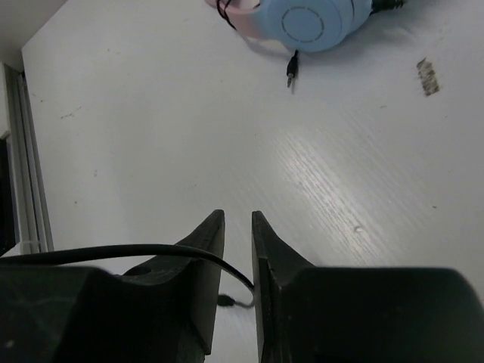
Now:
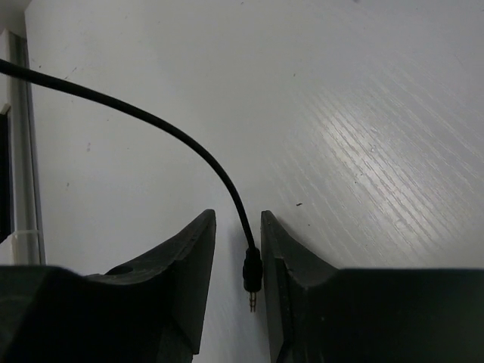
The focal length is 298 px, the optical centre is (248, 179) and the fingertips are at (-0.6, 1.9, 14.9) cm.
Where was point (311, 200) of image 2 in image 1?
[279, 214]
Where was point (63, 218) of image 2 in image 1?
[69, 229]
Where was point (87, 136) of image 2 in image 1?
[94, 163]
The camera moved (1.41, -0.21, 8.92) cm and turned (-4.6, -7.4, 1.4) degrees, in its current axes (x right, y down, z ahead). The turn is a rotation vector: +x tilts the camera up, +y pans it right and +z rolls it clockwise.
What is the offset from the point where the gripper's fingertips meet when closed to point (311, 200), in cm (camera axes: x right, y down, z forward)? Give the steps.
Same point in image 1: (279, 214)
Lens distortion: small
With the camera's turn undone = (279, 214) rotated by (4.6, 7.4, -1.4) degrees = (319, 189)
Shift in y = 189 - 200 = -11 px
Pixels from centre = 189 - 179 = 10 px
Depth = (focal length * move down - pixels from centre * move ahead) / shift = (298 * (-0.21) - 10 * 8.92) / (-11) = (-62.58 - 89.2) / (-11) = -151.78 / (-11) = 13.8 cm
Right of the camera = (x - centre x) * depth / focal length = (311 - 248) * 13.8 / 298 = 2.9 cm
Down from the camera = (y - centre y) * depth / focal length = (200 - 179) * 13.8 / 298 = 1.0 cm
Offset = (right, down, depth) - fingertips = (2.9, 1.0, 13.8) - (-0.6, 1.9, 14.9) = (3.5, -0.9, -1.1) cm
Between the fingers? maybe
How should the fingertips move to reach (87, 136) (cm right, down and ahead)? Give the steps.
Same point in image 1: (94, 163)
Lens distortion: small
With the camera's turn undone = (94, 163) rotated by (4.6, 7.4, -1.4) degrees = (139, 144)
Shift in x = 139 - 87 = 52 px
Pixels from centre = 139 - 248 = -109 px
Depth = (focal length * move right - pixels from centre * move ahead) / shift = (298 * 1.41 - (-109) * 8.92) / 52 = (420.18 - (-972.28)) / 52 = 1392.46 / 52 = 26.8 cm
Right of the camera ≈ -14.7 cm
Down from the camera ≈ -3.9 cm
Offset = (right, down, depth) - fingertips = (-14.7, -3.9, 26.8) - (-0.6, 1.9, 14.9) = (-14.1, -5.8, 11.9) cm
Between the fingers? no
